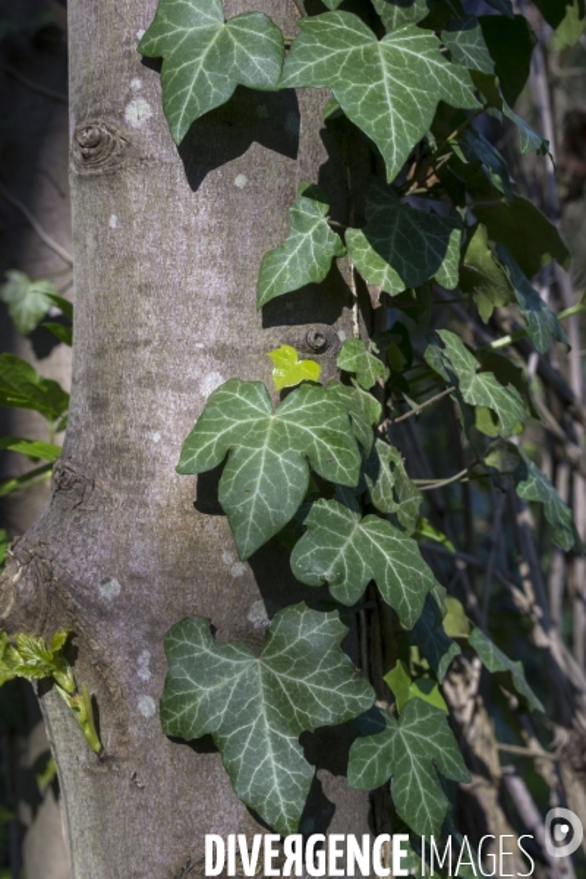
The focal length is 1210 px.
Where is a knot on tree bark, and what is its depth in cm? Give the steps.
Location: (98, 147)
Edges: (72, 148), (129, 145)
Span in pixels = √((129 - 72)² + (148 - 145)²) = 57 px
True span ≈ 1.9 cm
Distance from the camera = focal length × true span / span in pixels = 1210 × 1.9 / 57 = 40.3 cm
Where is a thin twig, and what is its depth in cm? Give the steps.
Location: (421, 406)
Edges: (390, 424), (454, 388)
Span in pixels = √((454 - 390)² + (424 - 388)²) = 73 px
True span ≈ 2.6 cm
Distance from the camera = focal length × true span / span in pixels = 1210 × 2.6 / 73 = 43.1 cm
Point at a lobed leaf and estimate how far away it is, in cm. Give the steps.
Location: (264, 703)
Edges: (208, 621), (293, 832)
Span in pixels = √((293 - 208)² + (832 - 621)²) = 227 px
True span ≈ 7.1 cm
Distance from the camera = focal length × true span / span in pixels = 1210 × 7.1 / 227 = 37.8 cm
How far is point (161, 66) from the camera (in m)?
0.386
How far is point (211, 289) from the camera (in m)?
0.389
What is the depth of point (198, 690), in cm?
37.6
